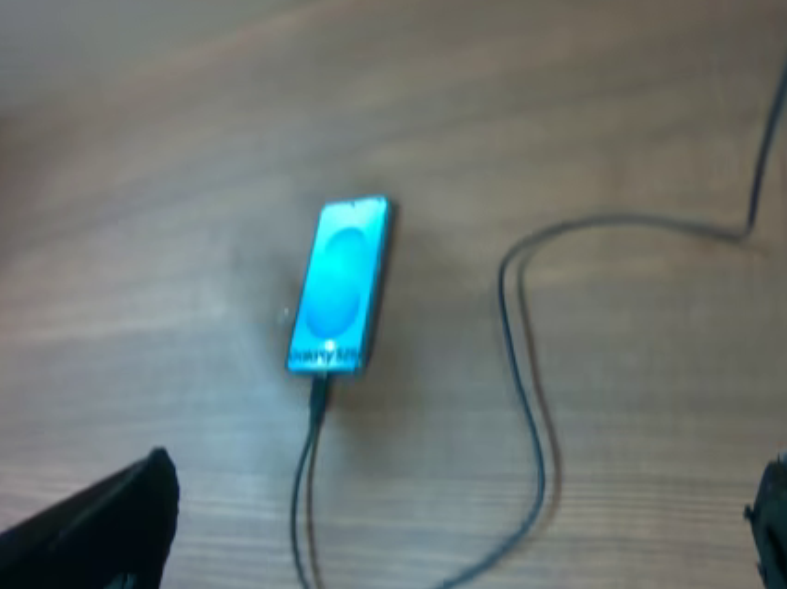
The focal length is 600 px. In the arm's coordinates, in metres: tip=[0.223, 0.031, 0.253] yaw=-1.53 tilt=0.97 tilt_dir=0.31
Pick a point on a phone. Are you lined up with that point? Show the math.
Phone: pixel (339, 296)
Where the gripper would land, going straight down: (649, 557)
Offset right in the image ~ -0.206 m
Offset up in the image ~ 0.184 m
Image right, in the arm's axes = (cos(yaw), sin(yaw)) = (cos(-1.53), sin(-1.53)) = (0.041, -0.999)
Image up, in the arm's axes = (-sin(yaw), cos(yaw)) = (0.999, 0.041)
Move = offset right * image right + offset up * image up = -0.206 * (0.041, -0.999) + 0.184 * (0.999, 0.041) = (0.175, 0.213) m
Goal = tip + move = (0.223, 0.031) + (0.175, 0.213) = (0.398, 0.244) m
Length of the move = sqrt(0.175**2 + 0.213**2) = 0.276 m
Lined up (within 0.02 m)? 0.276 >= 0.02, so no
